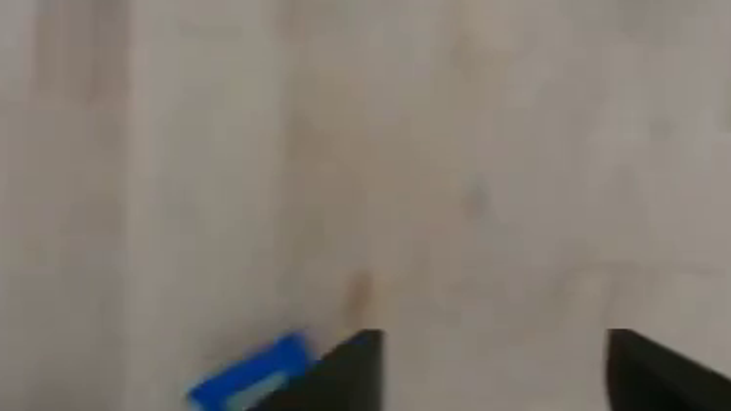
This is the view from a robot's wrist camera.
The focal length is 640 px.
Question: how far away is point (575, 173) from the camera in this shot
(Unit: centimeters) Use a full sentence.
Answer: The estimated depth of point (575, 173) from the camera is 19.8 cm.

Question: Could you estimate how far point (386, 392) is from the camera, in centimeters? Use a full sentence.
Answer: Measured from the camera, point (386, 392) is 20.3 cm away.

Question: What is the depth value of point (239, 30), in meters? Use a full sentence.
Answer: Seen from the camera, point (239, 30) lies at a depth of 0.202 m.

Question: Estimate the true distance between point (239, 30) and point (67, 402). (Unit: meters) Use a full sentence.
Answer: The estimated distance from point (67, 402) to point (239, 30) is 0.129 m.

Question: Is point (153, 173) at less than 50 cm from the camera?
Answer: yes

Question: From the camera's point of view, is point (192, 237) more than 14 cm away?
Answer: yes

